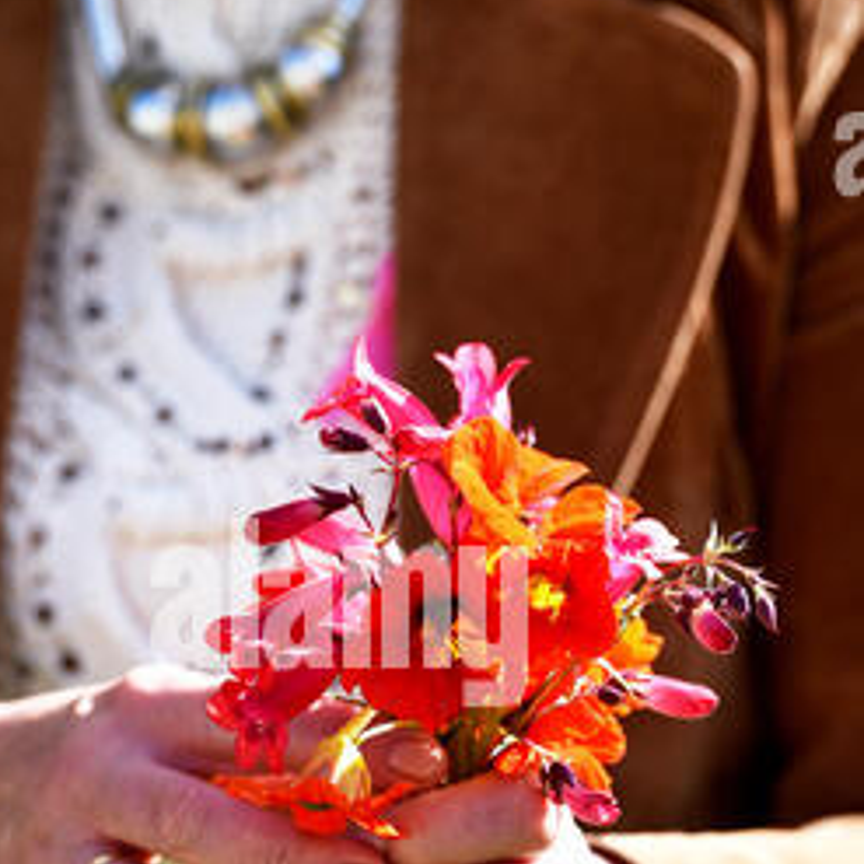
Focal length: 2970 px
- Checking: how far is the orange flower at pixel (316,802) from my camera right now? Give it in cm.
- 66.3 centimeters
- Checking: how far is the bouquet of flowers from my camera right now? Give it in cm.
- 62.7 centimeters
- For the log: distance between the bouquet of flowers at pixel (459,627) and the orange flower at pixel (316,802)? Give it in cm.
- 6.2 centimeters
